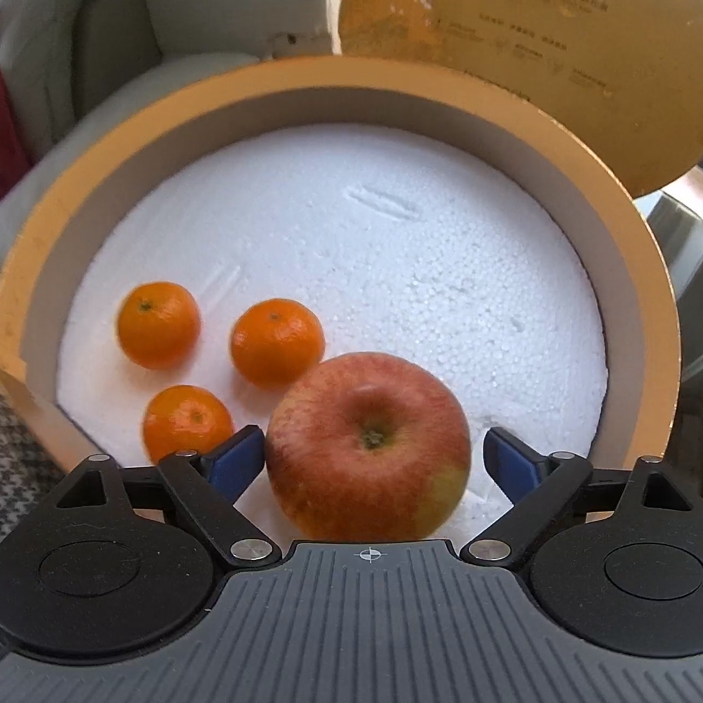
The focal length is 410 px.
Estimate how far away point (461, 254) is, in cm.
23.9
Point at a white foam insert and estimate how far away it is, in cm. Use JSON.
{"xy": [418, 254], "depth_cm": 23.8}
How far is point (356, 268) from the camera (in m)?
0.232
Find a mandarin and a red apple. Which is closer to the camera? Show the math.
Mandarin: at (277, 340), depth ≈ 17.7 cm
Red apple: at (367, 440), depth ≈ 12.0 cm
Compare the depths: 12.0 < 17.7
Closer: red apple
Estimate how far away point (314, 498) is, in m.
0.111
